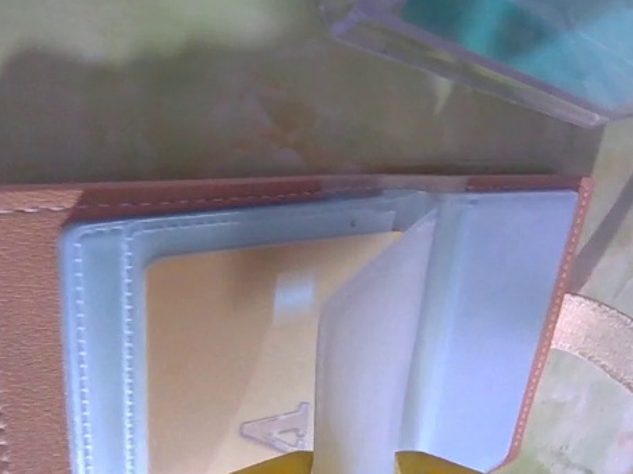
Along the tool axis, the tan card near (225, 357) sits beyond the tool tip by 0.7 cm.
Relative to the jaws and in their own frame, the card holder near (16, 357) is 4.9 cm left, 2.3 cm up and 0.7 cm back.
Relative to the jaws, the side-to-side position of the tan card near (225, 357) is 2.3 cm left.
